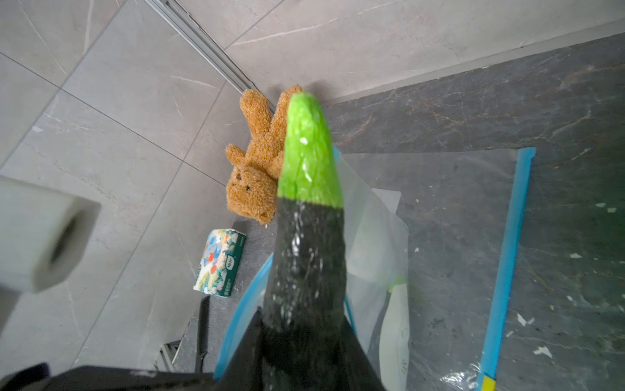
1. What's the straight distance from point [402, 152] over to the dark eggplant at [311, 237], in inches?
That's roughly 14.0 inches.
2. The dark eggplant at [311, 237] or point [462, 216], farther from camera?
Point [462, 216], by depth.
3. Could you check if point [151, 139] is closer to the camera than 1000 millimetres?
yes
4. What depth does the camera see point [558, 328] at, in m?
Somewhere near 0.198 metres.
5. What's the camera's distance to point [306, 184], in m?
Around 0.073 metres.
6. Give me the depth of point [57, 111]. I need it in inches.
I'd say 16.9 inches.
